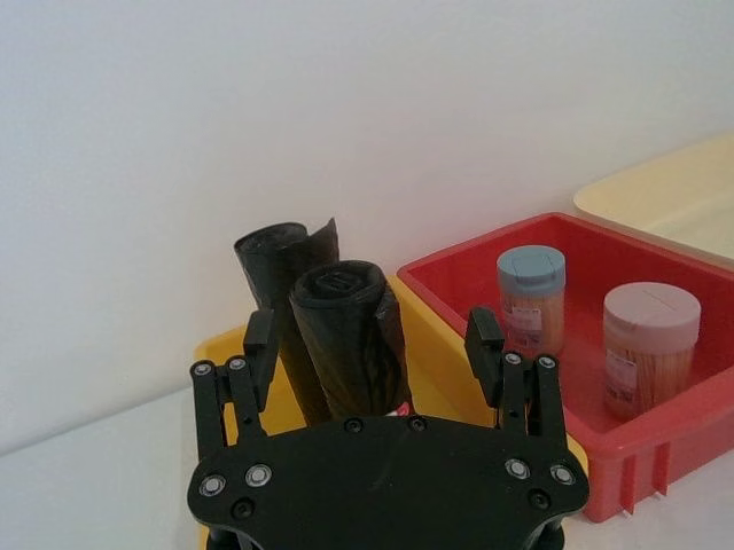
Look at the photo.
pixel (416, 276) vs pixel (538, 473), which is further away
Tell me briefly. Answer: Looks like pixel (416, 276).
Kindly provide the distance between pixel (674, 376) and pixel (540, 112). Tell me briefly. Answer: Around 30.6 cm, point to point.
How far would I have to move to get from pixel (538, 473) to pixel (38, 140) in a straight line? Answer in a sentence. Answer: I'd say 40.4 cm.
Where along the depth axis is pixel (13, 221), counting from the camera? Tell me briefly. Answer: Depth: 35.6 cm.
What is the distance between the camera and pixel (540, 112)? Tell me briefly. Answer: Looks like 46.8 cm.
